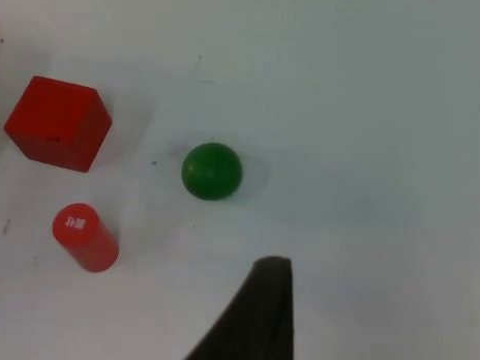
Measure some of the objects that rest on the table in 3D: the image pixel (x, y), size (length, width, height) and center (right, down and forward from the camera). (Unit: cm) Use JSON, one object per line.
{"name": "red cylinder", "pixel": [79, 229], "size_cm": [2.9, 2.7, 6.0], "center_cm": [-9.9, 4.2, 44.9]}
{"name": "red cube", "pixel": [57, 123], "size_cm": [5.2, 4.9, 5.2], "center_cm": [-13.0, -3.8, 49.6]}
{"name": "green ball", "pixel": [212, 171], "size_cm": [4.3, 3.4, 3.8], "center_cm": [-1.9, -0.2, 47.7]}

